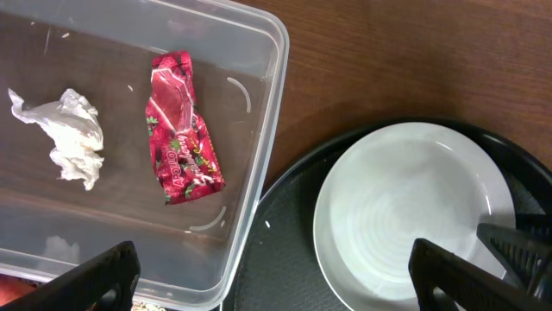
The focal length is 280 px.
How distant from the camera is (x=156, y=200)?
263 mm

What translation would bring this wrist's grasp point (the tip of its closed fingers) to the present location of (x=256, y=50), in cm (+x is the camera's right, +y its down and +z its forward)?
(-1.4, -11.4, 11.7)

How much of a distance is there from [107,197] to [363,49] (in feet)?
0.936

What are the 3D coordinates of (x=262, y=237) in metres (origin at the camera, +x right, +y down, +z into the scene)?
(-0.013, 0.076, 0.263)

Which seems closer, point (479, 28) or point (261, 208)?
point (261, 208)

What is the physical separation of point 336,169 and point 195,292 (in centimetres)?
17.2

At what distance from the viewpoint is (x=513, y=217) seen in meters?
0.268

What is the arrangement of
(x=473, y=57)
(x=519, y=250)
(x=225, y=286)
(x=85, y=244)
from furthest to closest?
(x=473, y=57), (x=85, y=244), (x=519, y=250), (x=225, y=286)

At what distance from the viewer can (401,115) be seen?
0.276m

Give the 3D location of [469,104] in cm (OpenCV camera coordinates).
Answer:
(19.6, -5.3, 28.2)

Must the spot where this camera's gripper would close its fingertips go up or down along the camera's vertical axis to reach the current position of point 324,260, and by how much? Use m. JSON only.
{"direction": "down", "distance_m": 0.063}

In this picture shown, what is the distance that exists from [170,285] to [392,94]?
0.281 m

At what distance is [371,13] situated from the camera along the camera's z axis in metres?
0.279

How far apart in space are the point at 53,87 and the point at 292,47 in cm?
22.9

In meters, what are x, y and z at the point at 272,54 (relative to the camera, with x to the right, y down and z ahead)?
(-0.002, -0.066, 0.183)

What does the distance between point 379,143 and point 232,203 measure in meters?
0.151

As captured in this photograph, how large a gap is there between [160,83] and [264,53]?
0.102 m

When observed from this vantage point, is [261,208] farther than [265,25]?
Yes

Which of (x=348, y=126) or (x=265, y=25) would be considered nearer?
(x=265, y=25)

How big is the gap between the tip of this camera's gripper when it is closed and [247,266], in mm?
182

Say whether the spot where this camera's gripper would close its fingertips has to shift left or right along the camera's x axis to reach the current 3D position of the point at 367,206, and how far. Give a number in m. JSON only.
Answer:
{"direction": "right", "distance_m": 0.088}

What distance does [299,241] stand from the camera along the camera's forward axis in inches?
10.44

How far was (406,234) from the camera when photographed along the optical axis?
0.885ft

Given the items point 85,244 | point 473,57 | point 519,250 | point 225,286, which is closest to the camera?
point 225,286

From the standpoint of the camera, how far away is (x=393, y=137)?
0.867 feet

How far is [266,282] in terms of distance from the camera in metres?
0.263

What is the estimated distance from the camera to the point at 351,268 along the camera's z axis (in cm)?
26.5
